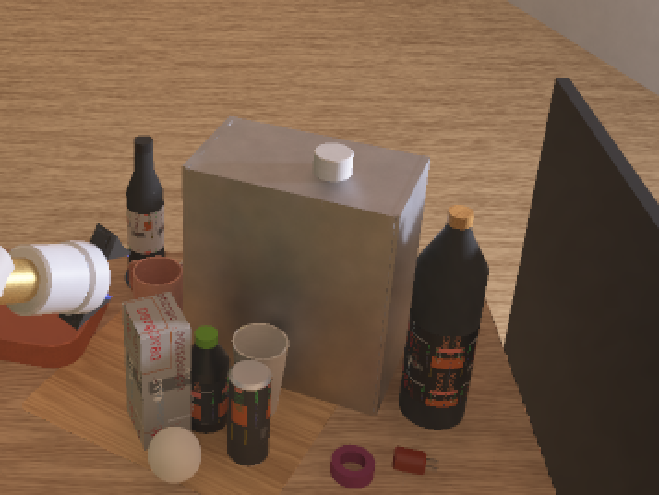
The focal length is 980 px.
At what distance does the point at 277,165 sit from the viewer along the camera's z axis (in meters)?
1.263

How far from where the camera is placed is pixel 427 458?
1.282 metres

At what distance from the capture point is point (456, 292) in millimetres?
1223

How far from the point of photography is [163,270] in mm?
1463

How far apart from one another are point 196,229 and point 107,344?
0.263m

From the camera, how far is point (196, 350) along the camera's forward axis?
1.247 m

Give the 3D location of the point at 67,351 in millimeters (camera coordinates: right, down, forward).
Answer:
(-369, 149, 1369)

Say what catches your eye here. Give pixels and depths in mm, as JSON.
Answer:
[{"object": "bottle", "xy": [144, 205], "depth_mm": 1503}, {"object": "plug", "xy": [412, 460], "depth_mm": 1266}]

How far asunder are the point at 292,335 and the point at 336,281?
0.118 meters

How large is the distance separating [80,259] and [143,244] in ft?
1.791

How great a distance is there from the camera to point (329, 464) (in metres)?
1.280

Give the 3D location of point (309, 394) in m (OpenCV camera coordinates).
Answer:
(-0.030, 0.200, 1.375)

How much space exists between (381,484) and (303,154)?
1.390ft

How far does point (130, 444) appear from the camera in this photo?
1.273 m

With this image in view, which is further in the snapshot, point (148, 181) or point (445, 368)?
point (148, 181)

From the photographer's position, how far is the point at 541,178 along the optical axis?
1592 millimetres
